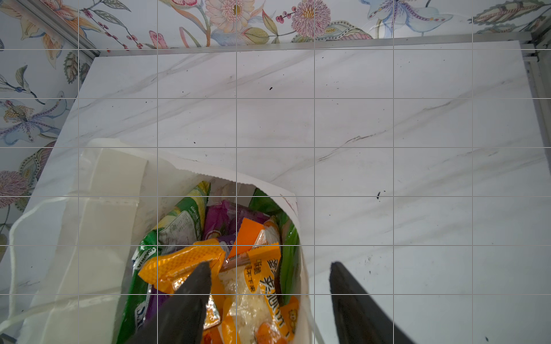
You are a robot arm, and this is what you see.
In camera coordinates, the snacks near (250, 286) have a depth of 16.2 centimeters.
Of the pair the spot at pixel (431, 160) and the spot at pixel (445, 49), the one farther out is the spot at pixel (445, 49).
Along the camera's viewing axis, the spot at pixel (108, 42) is 62.7 centimeters out.
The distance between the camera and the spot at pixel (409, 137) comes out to 36.8 centimeters.
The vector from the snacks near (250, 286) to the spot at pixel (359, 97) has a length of 39.8 centimeters.
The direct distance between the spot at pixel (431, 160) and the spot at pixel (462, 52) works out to 23.7 centimeters.
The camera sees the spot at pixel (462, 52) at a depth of 39.5 centimeters.
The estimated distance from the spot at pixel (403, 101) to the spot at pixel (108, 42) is 86.6 centimeters.
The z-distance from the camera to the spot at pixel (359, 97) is 41.2 centimeters.
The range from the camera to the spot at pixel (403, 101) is 39.0 centimeters.
